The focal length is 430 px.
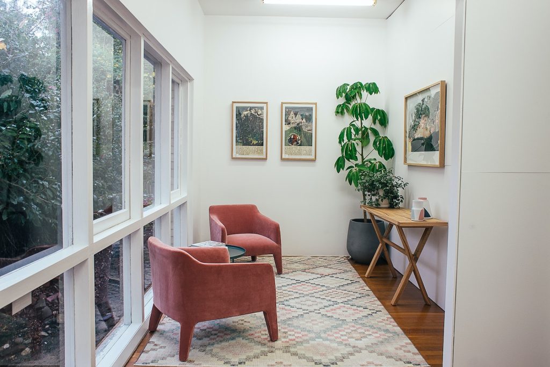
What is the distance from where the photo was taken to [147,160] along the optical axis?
3688mm

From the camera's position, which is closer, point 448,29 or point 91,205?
point 91,205

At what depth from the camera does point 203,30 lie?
566cm

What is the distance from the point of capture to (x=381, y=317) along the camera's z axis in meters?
3.61

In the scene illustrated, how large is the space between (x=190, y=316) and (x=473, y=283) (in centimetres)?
169

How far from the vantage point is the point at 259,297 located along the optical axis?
296cm

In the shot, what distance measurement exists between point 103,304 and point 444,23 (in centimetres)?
364

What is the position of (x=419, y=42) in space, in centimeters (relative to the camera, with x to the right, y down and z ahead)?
(153, -149, 457)

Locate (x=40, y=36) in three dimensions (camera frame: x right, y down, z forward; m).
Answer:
(-1.01, -0.63, 1.86)

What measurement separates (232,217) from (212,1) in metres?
2.60

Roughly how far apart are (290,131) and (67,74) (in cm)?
387

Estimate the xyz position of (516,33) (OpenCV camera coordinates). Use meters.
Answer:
(1.31, -0.81, 2.35)

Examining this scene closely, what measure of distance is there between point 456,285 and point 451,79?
2.11m

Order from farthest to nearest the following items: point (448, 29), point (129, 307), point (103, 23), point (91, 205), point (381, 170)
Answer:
point (381, 170), point (448, 29), point (129, 307), point (103, 23), point (91, 205)

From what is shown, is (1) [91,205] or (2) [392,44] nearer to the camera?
(1) [91,205]

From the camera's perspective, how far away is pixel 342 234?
5859 millimetres

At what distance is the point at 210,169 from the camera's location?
19.0ft

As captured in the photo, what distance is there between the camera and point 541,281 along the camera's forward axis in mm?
2383

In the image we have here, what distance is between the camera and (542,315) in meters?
2.39

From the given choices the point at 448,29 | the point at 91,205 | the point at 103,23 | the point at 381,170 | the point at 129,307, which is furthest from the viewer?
the point at 381,170

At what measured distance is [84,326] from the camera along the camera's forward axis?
217 cm

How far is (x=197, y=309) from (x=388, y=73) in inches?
164

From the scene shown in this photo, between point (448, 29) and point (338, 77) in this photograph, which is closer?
point (448, 29)
